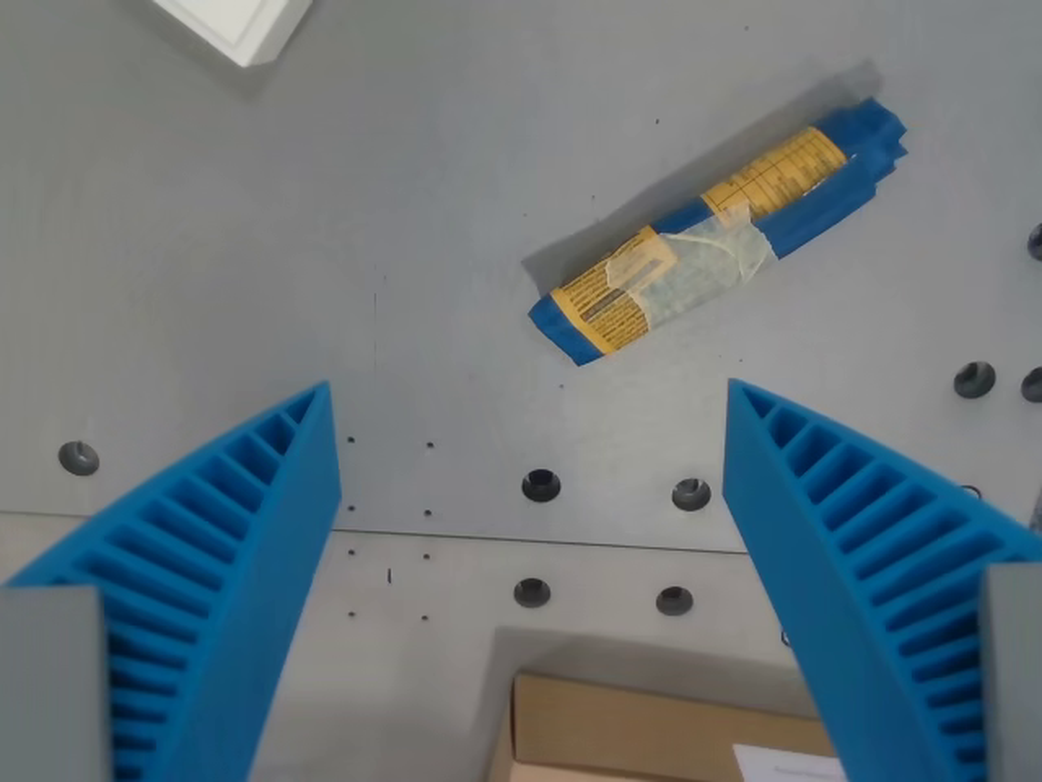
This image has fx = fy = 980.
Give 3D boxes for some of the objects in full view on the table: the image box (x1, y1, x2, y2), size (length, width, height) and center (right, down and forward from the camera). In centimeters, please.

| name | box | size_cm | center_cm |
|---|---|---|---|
| blue and yellow package | [529, 99, 905, 365] | [15.1, 3.5, 3.2] | [7.6, -6.3, 39.2] |

